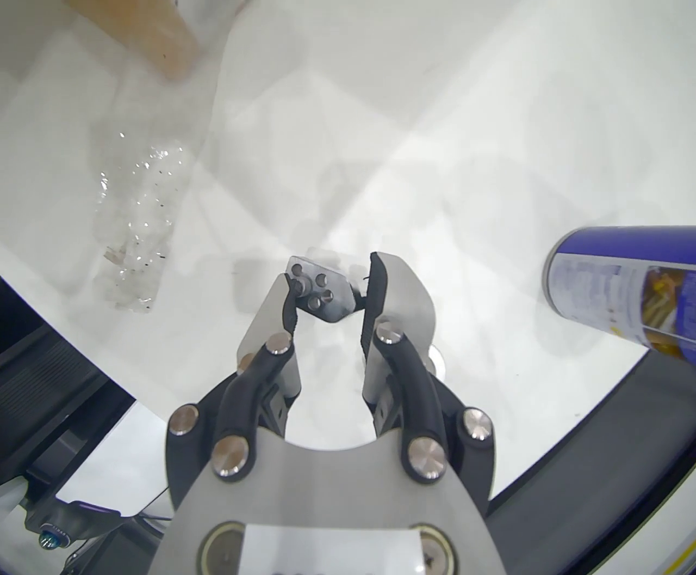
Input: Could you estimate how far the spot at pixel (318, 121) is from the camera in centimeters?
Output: I'd estimate 15.3 cm.
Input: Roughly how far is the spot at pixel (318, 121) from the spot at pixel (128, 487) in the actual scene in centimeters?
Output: Around 66.8 cm.
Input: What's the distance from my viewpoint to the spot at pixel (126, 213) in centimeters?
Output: The depth is 15.8 cm.
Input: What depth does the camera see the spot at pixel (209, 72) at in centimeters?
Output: Close to 14.7 cm.
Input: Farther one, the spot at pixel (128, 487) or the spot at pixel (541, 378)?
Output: It's the spot at pixel (128, 487).
